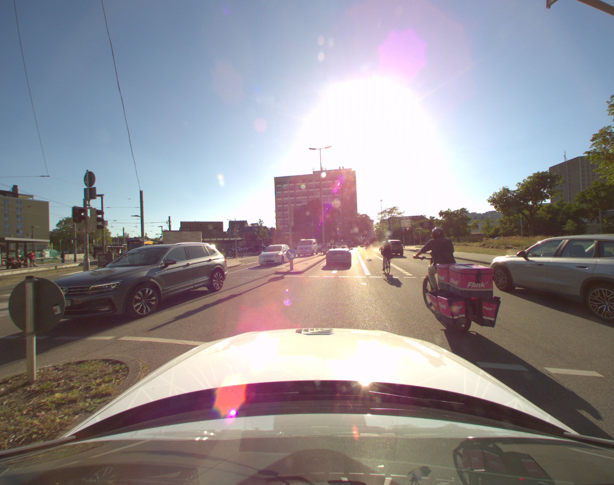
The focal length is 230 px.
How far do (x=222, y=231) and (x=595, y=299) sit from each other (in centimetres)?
5737

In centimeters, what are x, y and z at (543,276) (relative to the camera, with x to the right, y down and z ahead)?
(555, 84, 550)

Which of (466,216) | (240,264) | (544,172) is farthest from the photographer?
(466,216)

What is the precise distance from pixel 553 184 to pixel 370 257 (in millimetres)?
33616

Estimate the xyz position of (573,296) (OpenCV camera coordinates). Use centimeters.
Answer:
(558, 116, 490)

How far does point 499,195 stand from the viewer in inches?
1550

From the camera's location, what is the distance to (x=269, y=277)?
1022cm

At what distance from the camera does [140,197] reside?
2186cm

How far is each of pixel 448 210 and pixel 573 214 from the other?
39371 millimetres

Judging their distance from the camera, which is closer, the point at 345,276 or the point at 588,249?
the point at 588,249

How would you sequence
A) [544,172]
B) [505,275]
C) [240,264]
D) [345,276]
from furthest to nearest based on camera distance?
[544,172]
[240,264]
[345,276]
[505,275]

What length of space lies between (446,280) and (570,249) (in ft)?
11.6

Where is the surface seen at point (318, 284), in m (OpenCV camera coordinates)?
(0.25, 1.57, 8.39)

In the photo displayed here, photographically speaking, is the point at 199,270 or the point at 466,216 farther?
the point at 466,216

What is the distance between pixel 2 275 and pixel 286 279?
24993 mm

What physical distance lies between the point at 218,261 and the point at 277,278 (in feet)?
9.39

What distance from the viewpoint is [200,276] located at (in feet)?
22.8

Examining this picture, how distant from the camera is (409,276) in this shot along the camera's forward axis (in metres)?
9.98

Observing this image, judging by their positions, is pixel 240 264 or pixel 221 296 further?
pixel 240 264

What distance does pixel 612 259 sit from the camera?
4.17 m

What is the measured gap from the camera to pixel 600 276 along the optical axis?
4263 millimetres

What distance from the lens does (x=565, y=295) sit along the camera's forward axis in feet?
16.5

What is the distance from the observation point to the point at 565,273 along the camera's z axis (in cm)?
497
